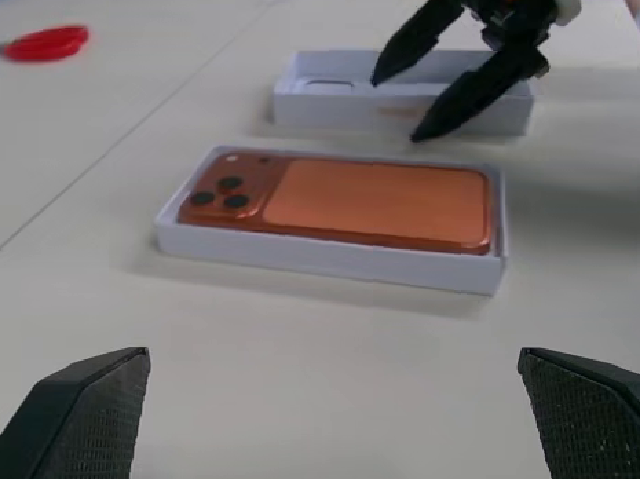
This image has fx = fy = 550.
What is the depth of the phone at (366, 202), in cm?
28.8
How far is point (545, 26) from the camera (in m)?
0.31
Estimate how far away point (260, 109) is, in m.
0.43
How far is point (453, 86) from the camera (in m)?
0.34
